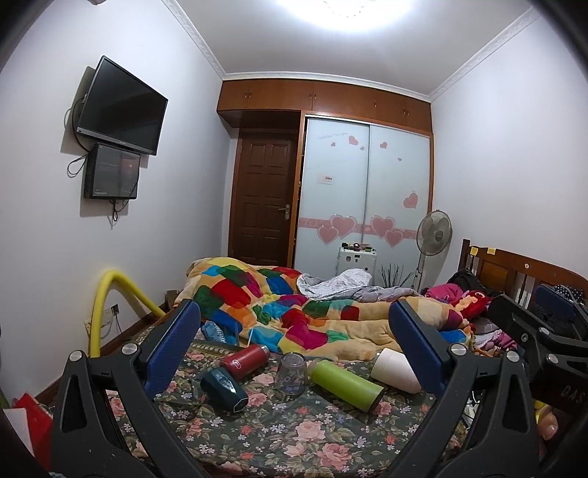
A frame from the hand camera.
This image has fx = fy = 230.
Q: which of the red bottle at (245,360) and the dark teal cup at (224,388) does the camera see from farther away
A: red bottle
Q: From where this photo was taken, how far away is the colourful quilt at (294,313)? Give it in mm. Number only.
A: 880
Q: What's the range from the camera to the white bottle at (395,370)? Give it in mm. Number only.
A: 397
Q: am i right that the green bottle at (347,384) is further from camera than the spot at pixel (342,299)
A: no
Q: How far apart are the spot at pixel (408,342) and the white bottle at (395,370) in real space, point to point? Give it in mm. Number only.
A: 435
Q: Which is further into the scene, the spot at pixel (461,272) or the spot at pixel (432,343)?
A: spot at pixel (461,272)
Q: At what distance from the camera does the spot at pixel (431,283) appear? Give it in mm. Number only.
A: 2010
